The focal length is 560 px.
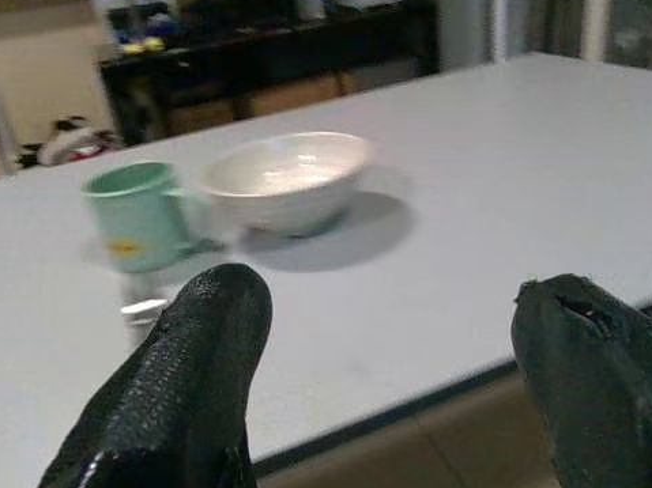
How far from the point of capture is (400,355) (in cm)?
34.4

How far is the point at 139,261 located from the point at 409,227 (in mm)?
234

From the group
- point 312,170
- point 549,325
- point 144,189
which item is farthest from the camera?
point 312,170

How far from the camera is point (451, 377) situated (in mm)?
319

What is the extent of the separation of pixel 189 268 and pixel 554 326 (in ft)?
1.396

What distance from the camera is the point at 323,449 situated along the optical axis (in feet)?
0.981

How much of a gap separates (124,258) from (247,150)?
6.33 inches

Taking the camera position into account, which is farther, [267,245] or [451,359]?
[267,245]

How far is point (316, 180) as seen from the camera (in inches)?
21.40

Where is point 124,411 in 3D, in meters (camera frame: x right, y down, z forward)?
(-0.022, 0.019, 0.062)

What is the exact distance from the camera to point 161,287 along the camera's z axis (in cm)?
45.9

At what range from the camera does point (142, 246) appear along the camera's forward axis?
0.473 metres

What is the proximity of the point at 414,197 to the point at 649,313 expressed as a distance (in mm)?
238

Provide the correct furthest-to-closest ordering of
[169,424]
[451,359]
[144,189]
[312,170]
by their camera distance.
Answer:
1. [312,170]
2. [144,189]
3. [451,359]
4. [169,424]

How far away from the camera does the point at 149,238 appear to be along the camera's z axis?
47.1cm

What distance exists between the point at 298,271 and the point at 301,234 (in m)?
0.057

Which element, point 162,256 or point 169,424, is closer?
point 169,424

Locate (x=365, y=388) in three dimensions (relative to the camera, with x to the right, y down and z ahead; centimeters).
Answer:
(2.3, 8.5, 32.4)

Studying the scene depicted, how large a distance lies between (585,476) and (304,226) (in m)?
0.416

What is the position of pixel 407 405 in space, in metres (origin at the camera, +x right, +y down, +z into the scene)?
(0.046, 0.092, 0.310)

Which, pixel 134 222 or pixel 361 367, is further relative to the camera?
pixel 134 222

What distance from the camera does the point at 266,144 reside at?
1.848ft

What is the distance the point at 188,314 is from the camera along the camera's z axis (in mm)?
78
